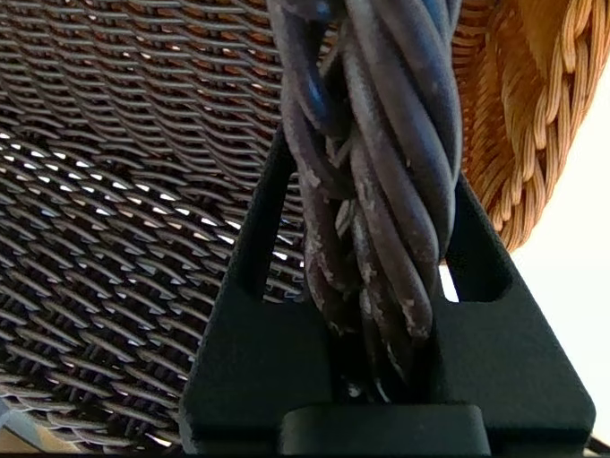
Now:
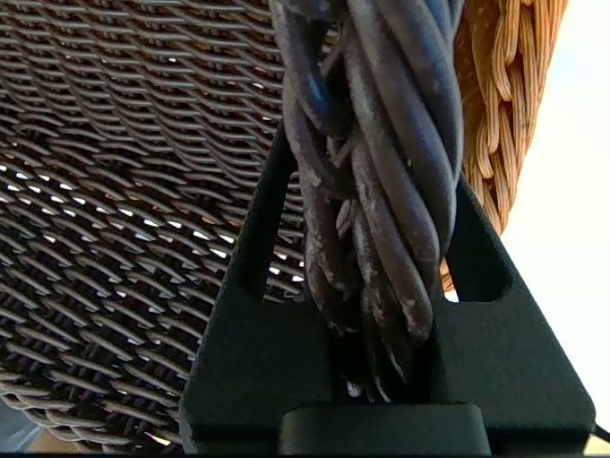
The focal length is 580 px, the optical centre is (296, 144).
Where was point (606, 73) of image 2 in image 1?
out of view
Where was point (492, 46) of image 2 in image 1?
[562, 18]
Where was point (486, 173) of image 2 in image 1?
[537, 146]
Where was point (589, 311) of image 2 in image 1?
[589, 319]
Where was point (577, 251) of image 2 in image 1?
[582, 258]
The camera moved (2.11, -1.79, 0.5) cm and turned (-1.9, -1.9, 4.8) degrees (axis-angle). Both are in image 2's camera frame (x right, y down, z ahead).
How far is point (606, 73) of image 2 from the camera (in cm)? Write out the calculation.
In image 1: out of view, so can't triangulate
Depth by eye ≈ 24.3 cm
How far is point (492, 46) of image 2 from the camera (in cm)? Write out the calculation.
In image 1: (562, 18)
Lens distortion: small
With the camera's turn undone = (562, 18) rotated by (1.9, 1.9, -4.8) degrees = (575, -28)
Shift in x = 575 − 492 = 83 px
Pixels from centre = 575 − 296 = 279 px
Depth = (focal length × move right − pixels from centre × move ahead) ÷ shift = (580 × 2.11 − 279 × 0.5) ÷ 83 = (1223.8 − 139.5) ÷ 83 = 1084.3 ÷ 83 = 13.1 cm
